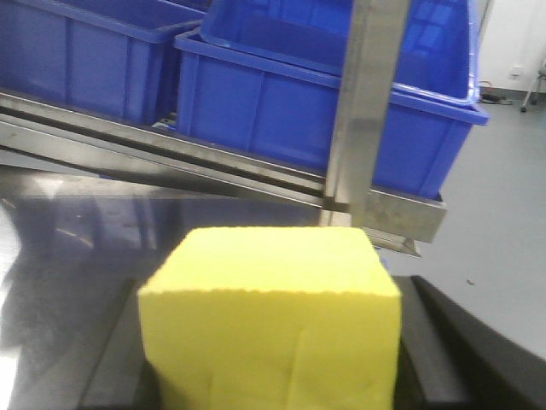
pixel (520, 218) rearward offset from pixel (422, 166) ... 1673 millimeters.
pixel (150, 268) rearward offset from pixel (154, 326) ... 379 millimeters.
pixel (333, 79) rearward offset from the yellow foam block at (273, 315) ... 541 millimeters.
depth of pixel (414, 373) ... 80 millimeters.
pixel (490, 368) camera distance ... 71 millimeters.
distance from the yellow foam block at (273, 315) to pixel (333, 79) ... 579 millimeters.
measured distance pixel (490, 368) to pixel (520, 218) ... 2634 millimeters.
